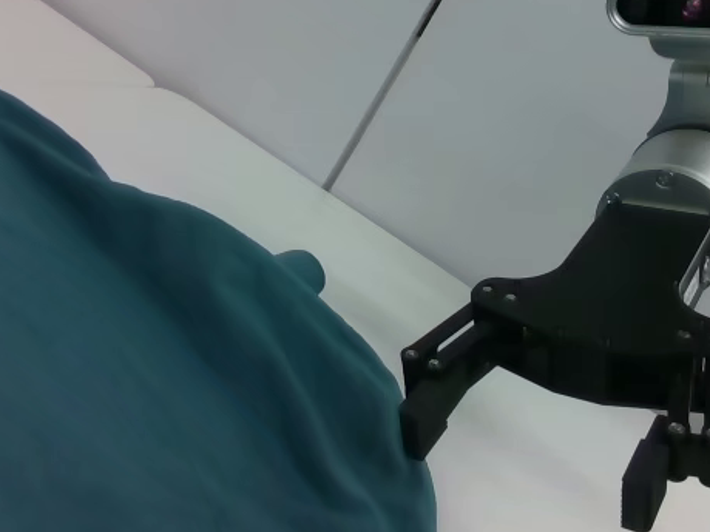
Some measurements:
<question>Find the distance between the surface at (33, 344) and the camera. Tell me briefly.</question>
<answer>The surface at (33, 344) lies at roughly 15.4 inches from the camera.</answer>
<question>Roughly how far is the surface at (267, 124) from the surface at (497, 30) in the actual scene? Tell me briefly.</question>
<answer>The surface at (267, 124) and the surface at (497, 30) sit about 8.7 inches from each other.</answer>
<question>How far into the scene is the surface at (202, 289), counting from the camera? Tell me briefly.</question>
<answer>The camera is separated from the surface at (202, 289) by 18.1 inches.</answer>
